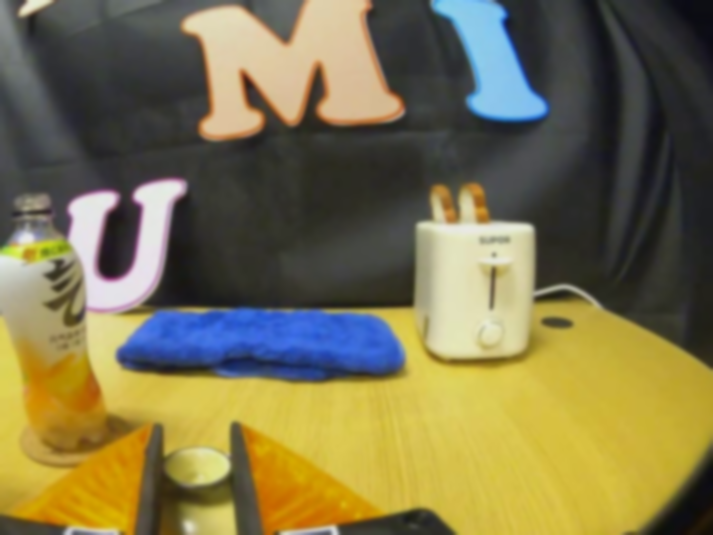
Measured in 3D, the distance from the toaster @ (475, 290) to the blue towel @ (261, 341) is 26.3 centimetres.
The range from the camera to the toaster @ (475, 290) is 44.6 centimetres.
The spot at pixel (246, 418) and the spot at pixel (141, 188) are 61.7 centimetres apart.
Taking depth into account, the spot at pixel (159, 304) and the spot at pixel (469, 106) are 77.3 centimetres apart.
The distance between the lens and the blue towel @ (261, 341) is 42.0 centimetres.
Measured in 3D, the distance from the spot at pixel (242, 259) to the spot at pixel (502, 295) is 49.3 centimetres.
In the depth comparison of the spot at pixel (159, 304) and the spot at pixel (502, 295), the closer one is the spot at pixel (502, 295).
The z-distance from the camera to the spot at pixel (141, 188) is 68.1 centimetres.
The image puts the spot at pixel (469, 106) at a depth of 64.8 centimetres.
